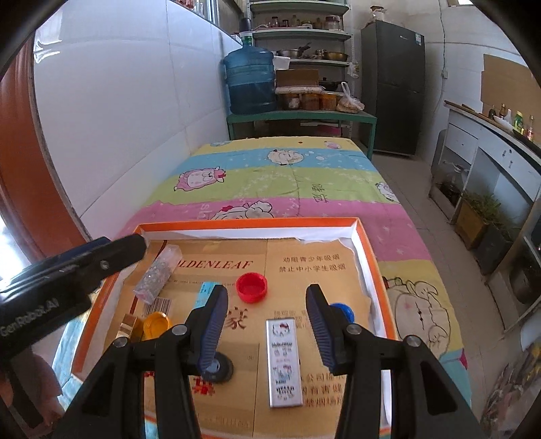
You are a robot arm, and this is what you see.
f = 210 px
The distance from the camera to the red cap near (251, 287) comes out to 0.207 m.
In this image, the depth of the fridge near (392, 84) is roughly 1.320 m.
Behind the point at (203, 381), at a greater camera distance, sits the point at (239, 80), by 0.730 m.
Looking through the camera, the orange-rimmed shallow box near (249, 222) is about 0.251 m away.
